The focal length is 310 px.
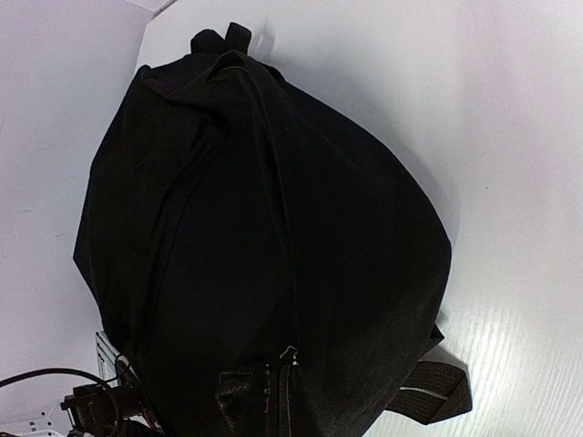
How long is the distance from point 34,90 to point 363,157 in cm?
61.8

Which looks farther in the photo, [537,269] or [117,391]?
[117,391]

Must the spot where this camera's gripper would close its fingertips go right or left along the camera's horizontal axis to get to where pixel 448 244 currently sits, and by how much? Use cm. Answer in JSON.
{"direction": "right", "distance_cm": 10.3}

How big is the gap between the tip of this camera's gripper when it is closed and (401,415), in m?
0.185

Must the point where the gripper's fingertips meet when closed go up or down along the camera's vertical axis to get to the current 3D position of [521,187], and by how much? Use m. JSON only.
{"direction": "up", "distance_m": 0.073}

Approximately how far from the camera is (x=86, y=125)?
1.746 feet

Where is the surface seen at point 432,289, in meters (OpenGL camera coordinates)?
(0.083, -0.040, -0.161)

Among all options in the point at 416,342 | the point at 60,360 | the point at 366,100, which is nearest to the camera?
the point at 416,342

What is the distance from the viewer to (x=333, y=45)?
262 millimetres

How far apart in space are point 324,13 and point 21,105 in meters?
0.555

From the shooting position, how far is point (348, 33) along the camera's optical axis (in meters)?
0.253

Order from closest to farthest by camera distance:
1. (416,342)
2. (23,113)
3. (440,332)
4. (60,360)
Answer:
(416,342) < (440,332) < (23,113) < (60,360)

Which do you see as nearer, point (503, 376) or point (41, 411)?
point (503, 376)

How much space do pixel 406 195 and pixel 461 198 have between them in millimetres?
52

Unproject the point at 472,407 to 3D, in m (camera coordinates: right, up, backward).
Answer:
(0.139, -0.140, -0.175)

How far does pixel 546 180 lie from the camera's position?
15.6 centimetres

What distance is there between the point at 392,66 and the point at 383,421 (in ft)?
0.972

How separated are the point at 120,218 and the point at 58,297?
0.382 m

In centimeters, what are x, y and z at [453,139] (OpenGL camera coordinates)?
(12.0, 5.7, -19.8)

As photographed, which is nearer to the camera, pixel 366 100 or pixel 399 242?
pixel 399 242

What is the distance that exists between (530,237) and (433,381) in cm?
12.3

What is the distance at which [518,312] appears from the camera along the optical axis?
0.539 ft

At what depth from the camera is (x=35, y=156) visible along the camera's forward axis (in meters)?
0.458

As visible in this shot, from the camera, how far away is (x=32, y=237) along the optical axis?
1.531ft

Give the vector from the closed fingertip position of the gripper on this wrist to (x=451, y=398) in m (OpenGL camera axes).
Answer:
(0.120, -0.080, -0.089)

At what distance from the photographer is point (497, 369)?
6.63 inches

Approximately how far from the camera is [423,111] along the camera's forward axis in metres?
0.212
